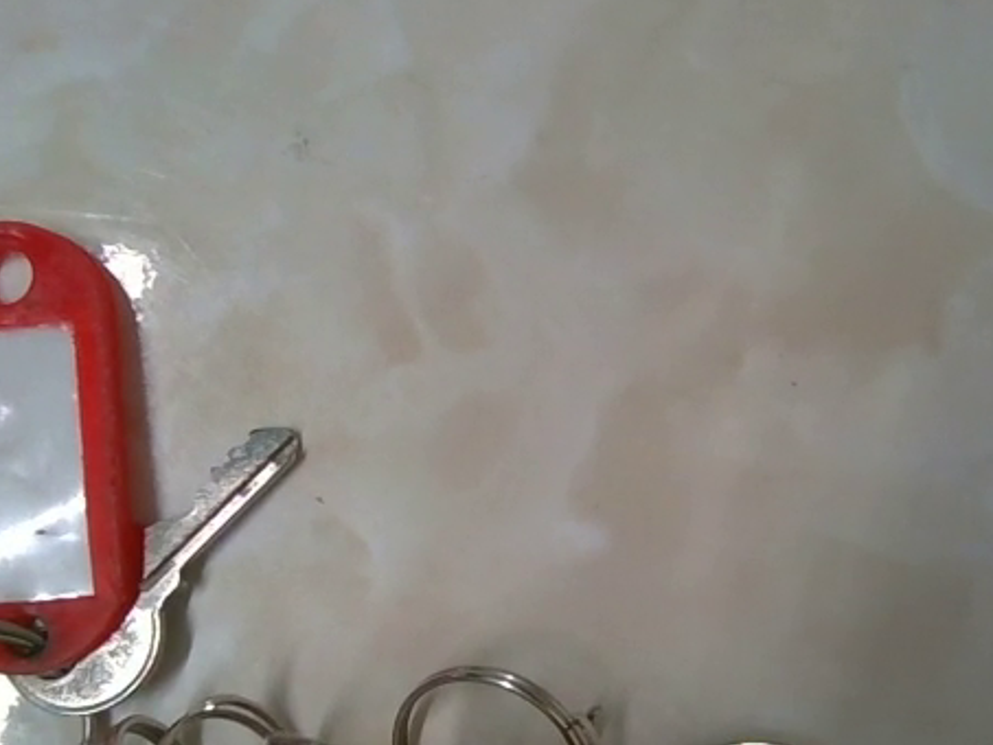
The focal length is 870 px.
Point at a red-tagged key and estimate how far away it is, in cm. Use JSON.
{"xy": [25, 533], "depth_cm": 9.3}
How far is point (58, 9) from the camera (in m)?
0.096
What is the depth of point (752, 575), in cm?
10.6
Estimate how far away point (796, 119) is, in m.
0.107
